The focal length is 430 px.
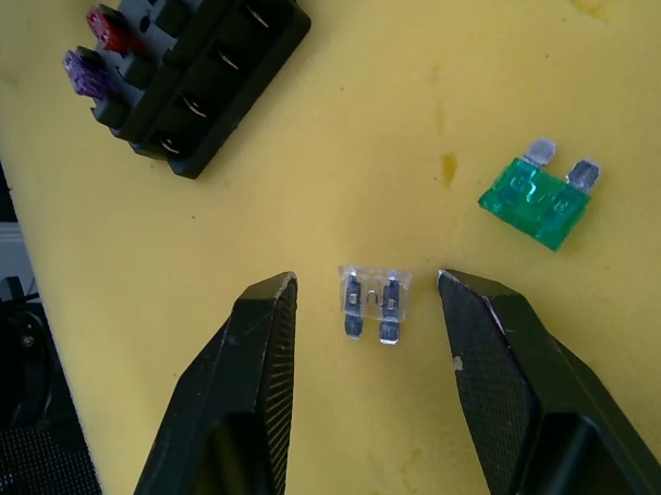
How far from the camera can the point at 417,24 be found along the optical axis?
4.22 inches

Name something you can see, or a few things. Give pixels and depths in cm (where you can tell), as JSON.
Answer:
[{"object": "clear fuse", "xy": [374, 306]}, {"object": "green fuse", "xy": [535, 198], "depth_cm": 8.7}]

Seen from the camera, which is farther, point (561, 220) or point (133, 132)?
point (133, 132)

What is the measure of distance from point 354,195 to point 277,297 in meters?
0.044

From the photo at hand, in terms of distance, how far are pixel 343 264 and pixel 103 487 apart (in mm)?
134

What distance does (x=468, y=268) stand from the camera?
0.096 m

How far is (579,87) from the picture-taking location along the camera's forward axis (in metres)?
0.087

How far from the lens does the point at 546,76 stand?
0.297ft

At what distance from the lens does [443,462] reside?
9.2 centimetres

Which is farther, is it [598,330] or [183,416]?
[598,330]

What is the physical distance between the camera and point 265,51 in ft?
0.415

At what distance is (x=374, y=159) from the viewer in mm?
111

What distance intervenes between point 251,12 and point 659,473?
0.133m

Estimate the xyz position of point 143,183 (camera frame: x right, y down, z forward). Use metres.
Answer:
(-0.070, -0.024, 0.160)

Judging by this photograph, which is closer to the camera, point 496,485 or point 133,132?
point 496,485

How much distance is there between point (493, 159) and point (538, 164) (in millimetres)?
10

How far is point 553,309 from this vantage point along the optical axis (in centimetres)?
8.6

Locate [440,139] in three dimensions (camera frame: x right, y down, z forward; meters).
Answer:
(0.026, -0.026, 0.102)
